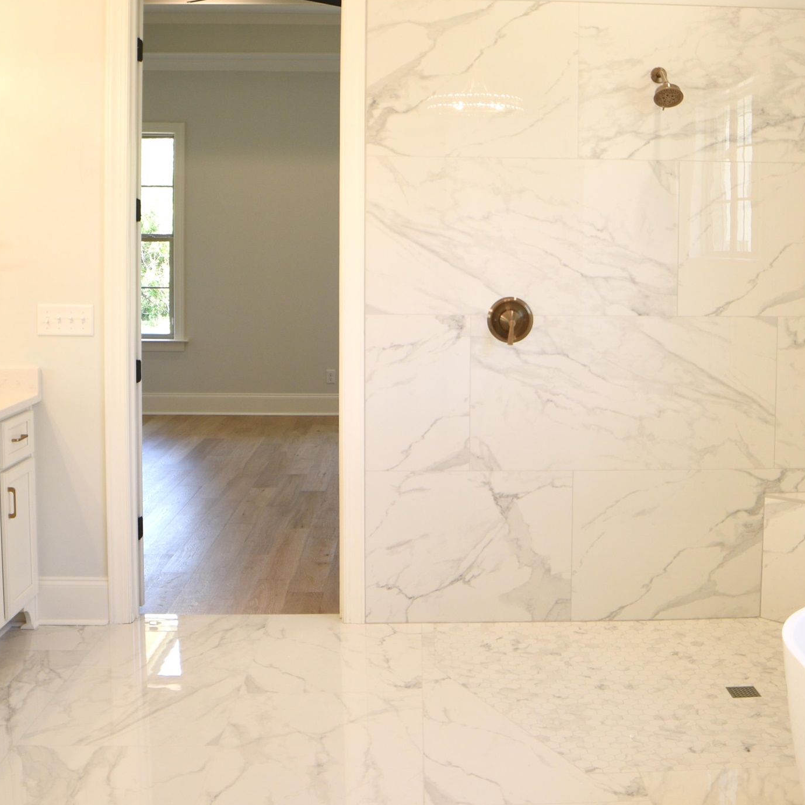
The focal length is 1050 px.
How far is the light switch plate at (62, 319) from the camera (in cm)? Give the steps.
Endpoints: (37, 319), (93, 320)
Real span ~ 21.1 cm
Apparent span = sqrt((93 - 37)**2 + (320 - 319)**2) = 56 px
Depth = focal length * real span / apparent span = 1050 * 21.1 / 56 = 395.6 cm
